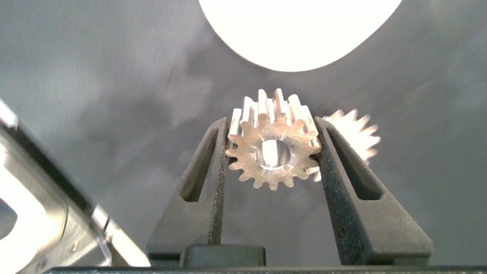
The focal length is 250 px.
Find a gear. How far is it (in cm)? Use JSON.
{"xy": [272, 133], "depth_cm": 10.1}
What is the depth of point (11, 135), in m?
0.260
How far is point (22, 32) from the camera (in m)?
0.177
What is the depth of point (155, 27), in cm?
17.5
